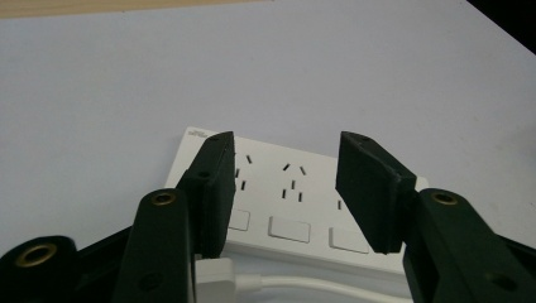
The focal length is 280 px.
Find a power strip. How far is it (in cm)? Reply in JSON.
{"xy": [292, 224], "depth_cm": 19.4}
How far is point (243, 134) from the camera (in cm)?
25.9
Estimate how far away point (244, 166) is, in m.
0.21
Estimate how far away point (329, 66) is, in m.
0.34
